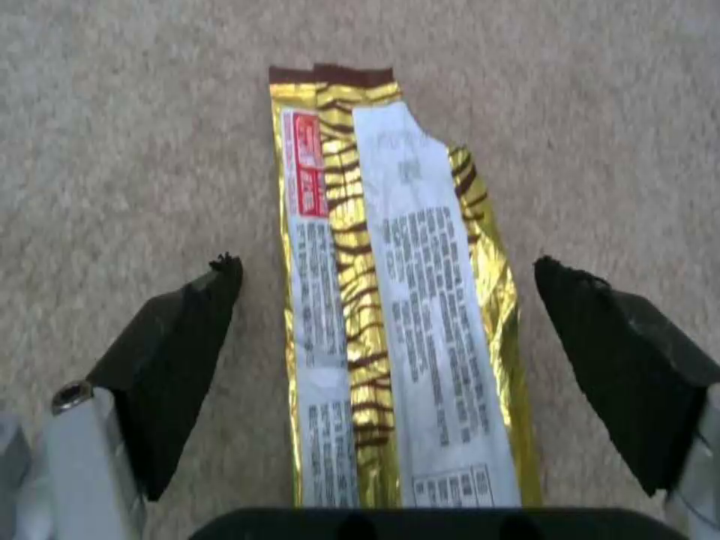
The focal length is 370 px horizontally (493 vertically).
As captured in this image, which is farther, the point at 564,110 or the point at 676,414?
the point at 564,110

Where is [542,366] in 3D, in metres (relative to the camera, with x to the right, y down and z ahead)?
(0.065, 0.026, 0.131)

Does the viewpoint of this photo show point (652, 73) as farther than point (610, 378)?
Yes

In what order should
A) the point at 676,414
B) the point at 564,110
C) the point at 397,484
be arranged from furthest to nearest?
the point at 564,110, the point at 397,484, the point at 676,414

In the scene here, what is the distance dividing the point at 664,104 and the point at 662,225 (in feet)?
0.167

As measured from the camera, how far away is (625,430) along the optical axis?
0.088m

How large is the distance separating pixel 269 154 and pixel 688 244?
17.3cm

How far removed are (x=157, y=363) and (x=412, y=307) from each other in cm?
7.7

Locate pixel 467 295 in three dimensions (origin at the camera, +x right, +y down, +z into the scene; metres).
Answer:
(0.037, 0.006, 0.127)

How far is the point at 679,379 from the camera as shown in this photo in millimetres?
73

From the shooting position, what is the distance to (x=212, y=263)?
0.115m

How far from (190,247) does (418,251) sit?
0.079m

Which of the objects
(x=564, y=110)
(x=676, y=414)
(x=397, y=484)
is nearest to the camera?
(x=676, y=414)

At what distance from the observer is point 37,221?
0.397 ft

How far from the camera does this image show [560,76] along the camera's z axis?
0.168 metres

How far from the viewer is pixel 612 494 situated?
0.395 ft

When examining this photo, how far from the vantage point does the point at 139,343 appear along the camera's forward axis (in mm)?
81

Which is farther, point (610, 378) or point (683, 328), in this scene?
point (683, 328)

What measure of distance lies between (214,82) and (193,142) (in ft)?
0.072

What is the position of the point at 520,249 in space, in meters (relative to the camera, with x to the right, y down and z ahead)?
(0.062, -0.006, 0.142)

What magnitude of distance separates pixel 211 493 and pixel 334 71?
123mm

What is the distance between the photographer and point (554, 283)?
114 millimetres

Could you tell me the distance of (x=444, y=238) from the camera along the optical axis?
13.1cm
